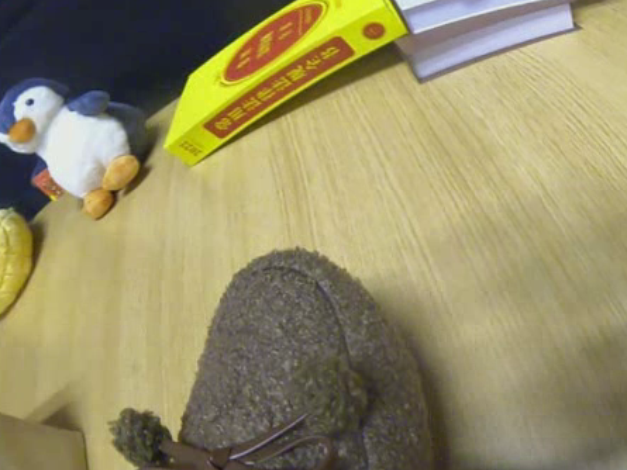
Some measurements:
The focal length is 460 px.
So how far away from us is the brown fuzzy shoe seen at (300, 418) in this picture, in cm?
Around 12.6 cm

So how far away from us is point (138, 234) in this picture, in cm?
Around 46.7 cm

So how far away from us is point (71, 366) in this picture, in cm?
Around 41.0 cm

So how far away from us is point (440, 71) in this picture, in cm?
Around 35.8 cm

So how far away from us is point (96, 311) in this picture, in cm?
Around 43.4 cm

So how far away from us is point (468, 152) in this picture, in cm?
Around 29.5 cm

